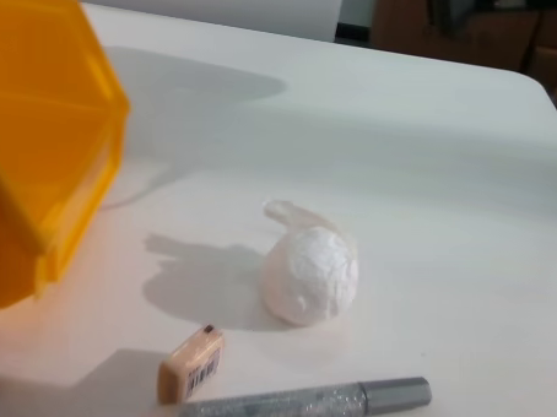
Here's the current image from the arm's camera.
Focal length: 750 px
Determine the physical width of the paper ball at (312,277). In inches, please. I'd put it at 1.9 inches.
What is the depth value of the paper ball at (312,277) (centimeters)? I'd estimate 36.3 centimeters.
